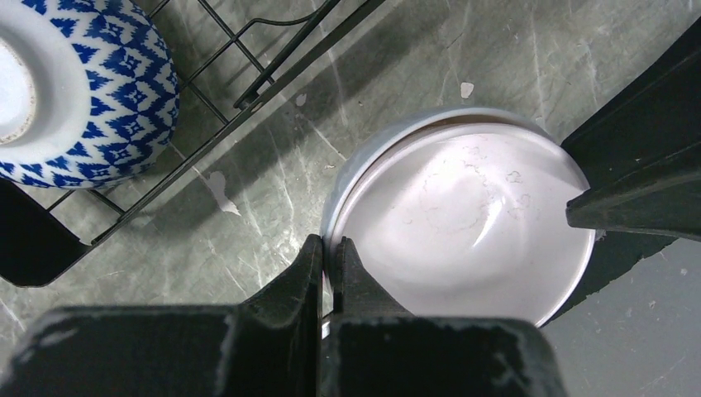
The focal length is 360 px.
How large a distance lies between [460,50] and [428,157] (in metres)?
0.11

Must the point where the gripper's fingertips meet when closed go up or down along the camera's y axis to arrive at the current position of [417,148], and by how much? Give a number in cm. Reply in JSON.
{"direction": "up", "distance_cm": 3.6}

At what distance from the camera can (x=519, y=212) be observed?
0.543 feet

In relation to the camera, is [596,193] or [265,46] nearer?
[596,193]

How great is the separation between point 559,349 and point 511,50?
241mm

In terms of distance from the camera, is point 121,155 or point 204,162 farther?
point 204,162

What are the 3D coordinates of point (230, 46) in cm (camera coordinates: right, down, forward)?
(-7.2, -9.3, 21.5)

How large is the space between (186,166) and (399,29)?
0.499 ft

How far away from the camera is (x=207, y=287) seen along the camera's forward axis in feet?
0.87

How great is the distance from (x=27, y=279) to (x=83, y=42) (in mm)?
122

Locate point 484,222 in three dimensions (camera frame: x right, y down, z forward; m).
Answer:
(0.066, 0.010, 0.174)

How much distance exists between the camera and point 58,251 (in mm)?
200

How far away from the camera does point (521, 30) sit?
22.1cm

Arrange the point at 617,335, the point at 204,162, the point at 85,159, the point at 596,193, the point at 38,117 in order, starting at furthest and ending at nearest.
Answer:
the point at 617,335, the point at 204,162, the point at 85,159, the point at 38,117, the point at 596,193

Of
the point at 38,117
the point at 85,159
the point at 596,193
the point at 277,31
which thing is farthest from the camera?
the point at 277,31

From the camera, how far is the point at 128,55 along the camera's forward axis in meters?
0.16

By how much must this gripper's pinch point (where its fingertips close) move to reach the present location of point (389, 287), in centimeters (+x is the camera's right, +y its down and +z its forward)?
(2.6, 2.6, 2.8)

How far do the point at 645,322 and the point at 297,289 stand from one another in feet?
1.10

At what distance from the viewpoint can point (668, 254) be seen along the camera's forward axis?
270 mm

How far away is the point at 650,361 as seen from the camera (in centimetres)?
30.3

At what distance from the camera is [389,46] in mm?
220

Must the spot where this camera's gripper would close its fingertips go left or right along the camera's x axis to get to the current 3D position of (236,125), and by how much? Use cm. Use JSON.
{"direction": "left", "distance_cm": 5.9}

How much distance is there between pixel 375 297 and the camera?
84 mm

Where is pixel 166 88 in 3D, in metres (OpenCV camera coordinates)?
(-0.096, -0.059, 0.186)

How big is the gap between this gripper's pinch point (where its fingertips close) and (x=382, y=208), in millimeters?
31

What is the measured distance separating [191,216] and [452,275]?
0.18 meters

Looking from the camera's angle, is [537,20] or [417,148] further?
[537,20]
